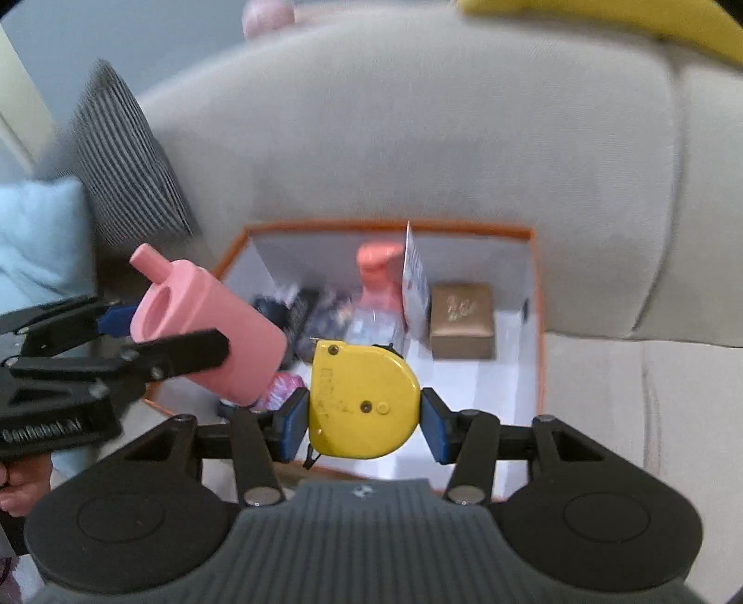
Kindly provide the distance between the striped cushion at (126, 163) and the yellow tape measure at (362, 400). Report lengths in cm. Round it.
about 38 centimetres

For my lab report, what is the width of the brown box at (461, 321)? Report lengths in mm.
about 61 millimetres

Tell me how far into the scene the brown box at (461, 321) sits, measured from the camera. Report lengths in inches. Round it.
about 12 inches

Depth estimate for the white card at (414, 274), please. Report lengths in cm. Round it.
about 30 centimetres

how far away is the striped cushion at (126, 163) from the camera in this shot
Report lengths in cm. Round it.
about 29 centimetres

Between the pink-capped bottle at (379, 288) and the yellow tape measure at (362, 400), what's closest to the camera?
the yellow tape measure

